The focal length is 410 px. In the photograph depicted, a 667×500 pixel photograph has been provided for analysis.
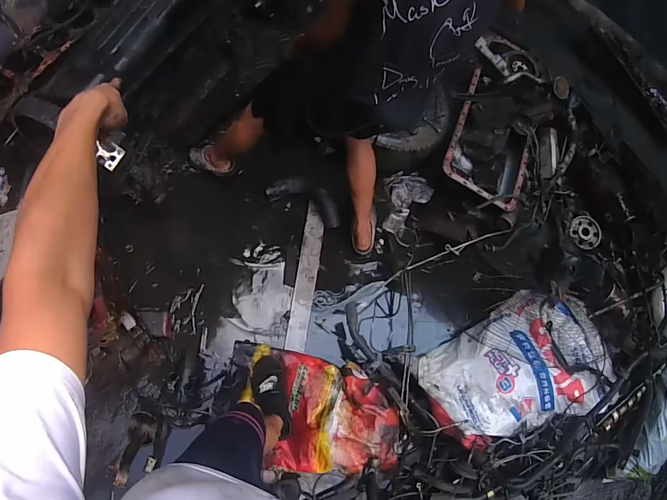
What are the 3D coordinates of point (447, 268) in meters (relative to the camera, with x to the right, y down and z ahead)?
(0.510, 0.073, 1.762)

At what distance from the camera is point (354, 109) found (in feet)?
3.227

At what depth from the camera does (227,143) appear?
4.885 ft

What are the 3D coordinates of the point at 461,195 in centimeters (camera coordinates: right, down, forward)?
(56.9, -24.3, 172.2)

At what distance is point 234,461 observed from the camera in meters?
0.720

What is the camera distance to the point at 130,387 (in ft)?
4.542

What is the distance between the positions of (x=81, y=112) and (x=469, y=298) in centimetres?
172.6

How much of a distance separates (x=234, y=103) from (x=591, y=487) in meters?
2.703

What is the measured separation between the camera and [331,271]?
1701 mm

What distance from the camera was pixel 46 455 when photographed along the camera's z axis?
0.156 meters

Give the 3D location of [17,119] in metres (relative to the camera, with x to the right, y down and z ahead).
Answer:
(-1.172, -0.554, 1.169)

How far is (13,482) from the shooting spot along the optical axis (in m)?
0.128

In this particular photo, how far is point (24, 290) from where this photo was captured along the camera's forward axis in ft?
0.733

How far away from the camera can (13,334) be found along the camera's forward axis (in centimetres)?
20.6

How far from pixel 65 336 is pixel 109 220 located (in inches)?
61.39

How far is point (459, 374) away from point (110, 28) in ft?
5.901

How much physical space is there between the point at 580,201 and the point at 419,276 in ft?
3.555

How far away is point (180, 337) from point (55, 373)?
4.526 ft
